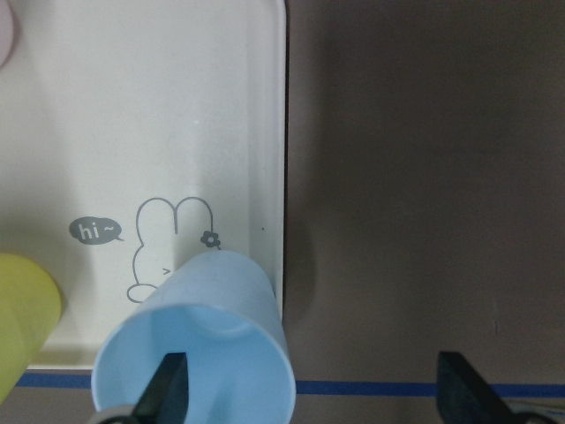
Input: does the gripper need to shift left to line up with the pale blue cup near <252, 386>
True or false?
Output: True.
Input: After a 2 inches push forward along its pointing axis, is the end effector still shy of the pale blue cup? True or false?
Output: False.
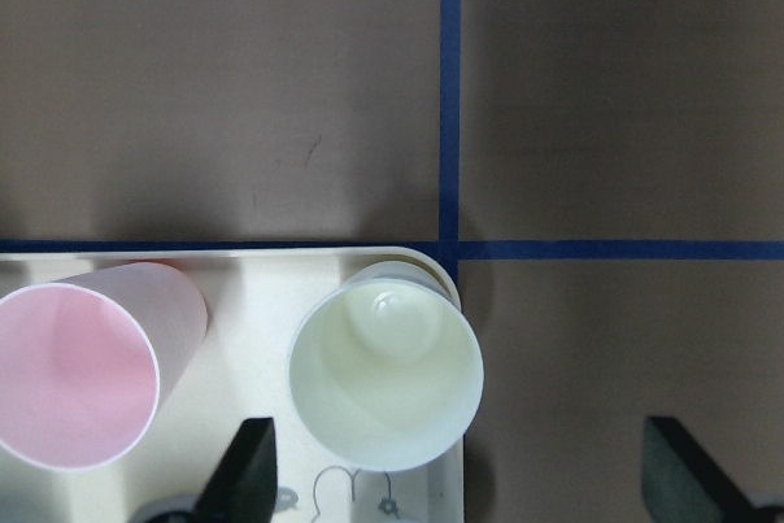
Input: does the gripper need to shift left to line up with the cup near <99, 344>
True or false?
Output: True.
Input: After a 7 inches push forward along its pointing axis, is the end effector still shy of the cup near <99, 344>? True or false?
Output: False.
